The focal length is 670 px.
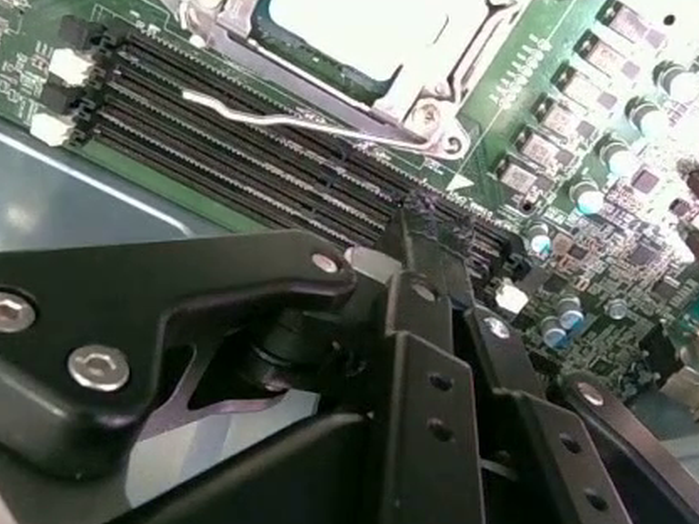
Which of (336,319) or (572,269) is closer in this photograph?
(336,319)

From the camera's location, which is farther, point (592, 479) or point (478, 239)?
point (478, 239)

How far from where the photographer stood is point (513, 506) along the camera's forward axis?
0.085m

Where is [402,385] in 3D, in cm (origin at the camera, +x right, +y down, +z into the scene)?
(0.7, 1.6, 8.6)

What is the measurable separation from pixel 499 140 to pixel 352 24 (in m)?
0.056

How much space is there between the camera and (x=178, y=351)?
0.096m

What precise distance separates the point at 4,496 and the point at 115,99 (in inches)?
6.18

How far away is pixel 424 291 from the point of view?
0.400 feet

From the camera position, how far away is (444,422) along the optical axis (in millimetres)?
83

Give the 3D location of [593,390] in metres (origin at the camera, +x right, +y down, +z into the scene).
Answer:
(0.044, 0.023, 0.119)

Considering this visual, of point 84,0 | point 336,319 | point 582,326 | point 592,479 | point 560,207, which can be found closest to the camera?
point 592,479

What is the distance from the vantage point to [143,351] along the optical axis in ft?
0.250

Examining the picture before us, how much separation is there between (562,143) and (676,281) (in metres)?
0.067

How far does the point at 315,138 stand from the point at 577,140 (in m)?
0.079

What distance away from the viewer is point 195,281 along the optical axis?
92 mm

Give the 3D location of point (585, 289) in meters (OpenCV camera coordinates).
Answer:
(0.081, 0.010, 0.227)

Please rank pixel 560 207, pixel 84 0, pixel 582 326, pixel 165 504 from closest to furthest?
pixel 165 504 → pixel 84 0 → pixel 560 207 → pixel 582 326

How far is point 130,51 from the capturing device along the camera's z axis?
19.5 cm

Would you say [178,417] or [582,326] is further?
[582,326]

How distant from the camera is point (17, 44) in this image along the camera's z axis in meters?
0.199

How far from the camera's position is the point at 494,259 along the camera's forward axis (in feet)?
0.711

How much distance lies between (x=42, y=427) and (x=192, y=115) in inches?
5.93

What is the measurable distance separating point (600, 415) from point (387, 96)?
11.4 centimetres
